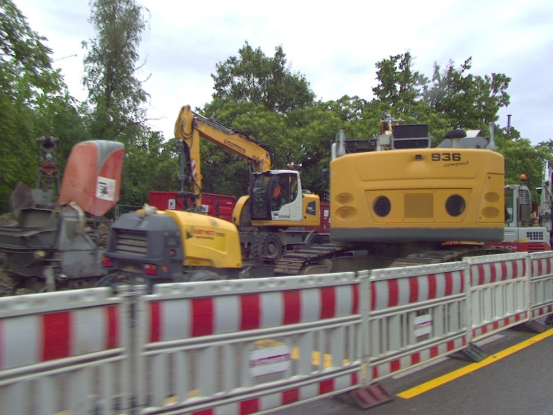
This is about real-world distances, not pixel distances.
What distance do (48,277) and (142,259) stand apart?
2096 millimetres

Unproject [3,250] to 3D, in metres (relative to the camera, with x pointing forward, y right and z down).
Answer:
(7.88, -4.61, 0.69)

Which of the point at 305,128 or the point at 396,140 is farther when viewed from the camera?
the point at 305,128

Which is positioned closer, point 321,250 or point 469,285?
point 469,285

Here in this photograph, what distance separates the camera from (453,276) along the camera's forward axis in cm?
572

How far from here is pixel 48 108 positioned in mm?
21473

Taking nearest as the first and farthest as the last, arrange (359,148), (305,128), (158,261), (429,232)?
(158,261) < (429,232) < (359,148) < (305,128)

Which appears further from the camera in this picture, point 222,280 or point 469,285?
point 222,280

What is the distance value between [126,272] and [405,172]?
492 centimetres

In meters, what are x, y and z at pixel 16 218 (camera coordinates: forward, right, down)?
(8.57, -4.75, 0.19)

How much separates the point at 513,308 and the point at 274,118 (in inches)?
718

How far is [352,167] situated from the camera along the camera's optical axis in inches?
359

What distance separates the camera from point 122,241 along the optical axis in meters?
7.69

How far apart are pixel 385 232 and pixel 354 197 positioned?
0.83 metres

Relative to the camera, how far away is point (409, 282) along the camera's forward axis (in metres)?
4.96

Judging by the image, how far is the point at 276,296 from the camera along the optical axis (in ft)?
33.3

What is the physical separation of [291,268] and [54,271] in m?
4.32

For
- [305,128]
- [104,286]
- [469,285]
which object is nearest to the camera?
[469,285]

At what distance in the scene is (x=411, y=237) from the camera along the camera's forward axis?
8.61 metres

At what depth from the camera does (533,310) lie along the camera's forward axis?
7.62 metres

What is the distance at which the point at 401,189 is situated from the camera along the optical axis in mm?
8701

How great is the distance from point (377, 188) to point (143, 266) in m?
4.25

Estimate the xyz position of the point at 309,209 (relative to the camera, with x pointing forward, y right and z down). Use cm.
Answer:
(1810, 115, 6)
